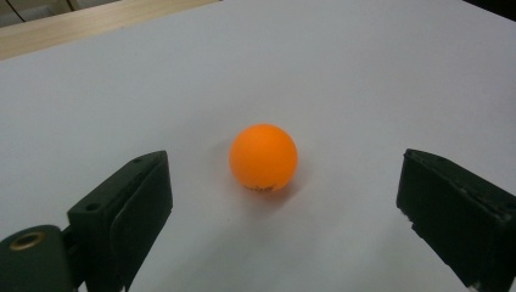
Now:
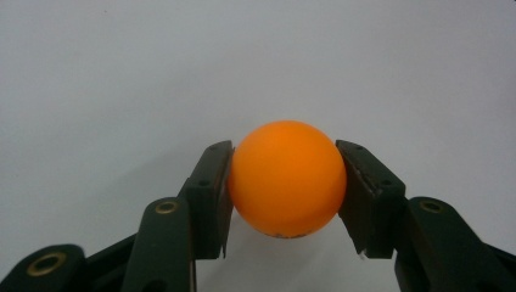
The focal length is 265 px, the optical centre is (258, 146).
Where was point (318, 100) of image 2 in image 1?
[317, 113]
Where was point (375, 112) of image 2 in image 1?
[370, 121]
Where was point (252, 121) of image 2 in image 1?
hidden
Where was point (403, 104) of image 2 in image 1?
[397, 113]
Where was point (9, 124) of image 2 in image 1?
[62, 145]
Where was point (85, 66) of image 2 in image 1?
[120, 96]
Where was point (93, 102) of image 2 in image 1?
[126, 125]
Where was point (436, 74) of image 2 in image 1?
[428, 86]
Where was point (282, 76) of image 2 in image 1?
[285, 95]
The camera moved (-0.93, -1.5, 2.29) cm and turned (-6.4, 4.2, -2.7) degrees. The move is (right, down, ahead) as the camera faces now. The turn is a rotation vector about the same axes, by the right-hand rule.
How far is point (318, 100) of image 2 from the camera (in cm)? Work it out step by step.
Match in image 1: (317, 113)
Lens distortion: small
Corrected for the turn = (317, 113) rotated by (6.4, -4.2, 2.7) degrees = (300, 85)
Disparity in x = 300 - 318 = -18 px
Pixels from centre = 300 - 258 = 42 px
Depth = (focal length · move right - pixels from centre · move ahead) / disparity = (265 · (-0.93) - 42 · 2.29) / (-18) = (-246.45 - 96.18) / (-18) = -342.63 / (-18) = 19.0 cm
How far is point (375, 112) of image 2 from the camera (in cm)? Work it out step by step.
Match in image 1: (370, 121)
Lens distortion: small
Corrected for the turn = (370, 121) rotated by (6.4, -4.2, 2.7) degrees = (351, 97)
Disparity in x = 351 - 375 = -24 px
Pixels from centre = 351 - 258 = 93 px
Depth = (focal length · move right - pixels from centre · move ahead) / disparity = (265 · (-0.93) - 93 · 2.29) / (-24) = (-246.45 - 212.97) / (-24) = -459.42 / (-24) = 19.1 cm
